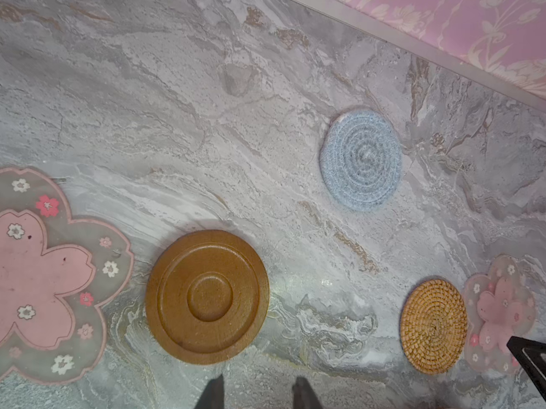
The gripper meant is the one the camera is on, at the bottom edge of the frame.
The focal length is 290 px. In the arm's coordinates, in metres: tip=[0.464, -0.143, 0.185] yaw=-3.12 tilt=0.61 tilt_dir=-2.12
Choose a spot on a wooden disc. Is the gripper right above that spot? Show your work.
Wooden disc: at (206, 296)
Spot straight below the gripper: (190, 300)
Offset right in the image ~ 0.015 m
Offset up in the image ~ 0.002 m
Image right, in the arm's axes = (cos(yaw), sin(yaw)) = (cos(-3.12), sin(-3.12)) = (-1.000, -0.022)
Image up, in the arm's axes = (-sin(yaw), cos(yaw)) = (0.022, -1.000)
Move = offset right * image right + offset up * image up = 0.015 * (-1.000, -0.022) + 0.002 * (0.022, -1.000) = (-0.015, -0.002) m
New position = tip + move = (0.464, -0.143) + (-0.015, -0.002) = (0.449, -0.145) m
Length of the move = sqrt((-0.015)**2 + (-0.002)**2) = 0.015 m
Lined up (within 0.02 m)? 0.015 < 0.02, so yes
